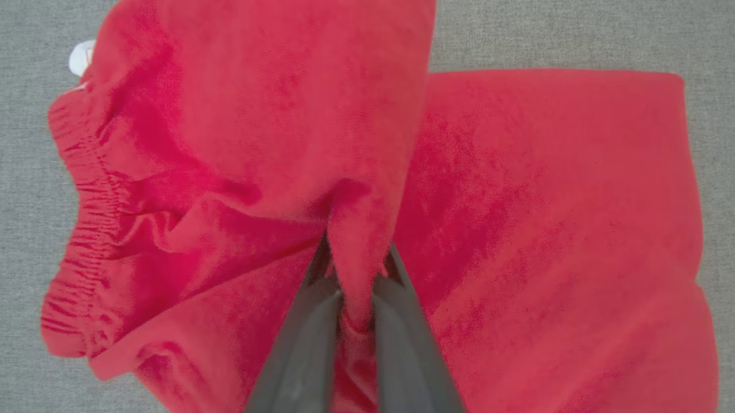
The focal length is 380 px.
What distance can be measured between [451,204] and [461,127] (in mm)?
34

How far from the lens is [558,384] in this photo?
0.16 meters

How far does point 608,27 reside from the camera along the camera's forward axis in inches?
6.92

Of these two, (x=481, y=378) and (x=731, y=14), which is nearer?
(x=481, y=378)

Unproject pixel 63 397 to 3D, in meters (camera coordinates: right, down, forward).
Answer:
(-0.138, 0.087, 0.168)

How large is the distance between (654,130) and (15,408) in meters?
0.32

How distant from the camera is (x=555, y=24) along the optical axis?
175 mm

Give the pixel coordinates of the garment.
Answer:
(247, 107)

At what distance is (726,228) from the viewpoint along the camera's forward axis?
17.3 centimetres

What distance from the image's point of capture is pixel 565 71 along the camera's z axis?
16.9 cm

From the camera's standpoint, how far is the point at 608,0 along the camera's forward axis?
177mm

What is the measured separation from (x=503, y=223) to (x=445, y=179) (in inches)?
1.24

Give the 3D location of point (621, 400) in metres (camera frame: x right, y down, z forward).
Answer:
(0.110, 0.084, 0.161)

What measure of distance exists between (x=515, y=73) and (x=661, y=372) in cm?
14.6

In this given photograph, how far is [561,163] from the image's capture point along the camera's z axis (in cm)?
16.6

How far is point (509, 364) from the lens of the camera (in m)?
0.16
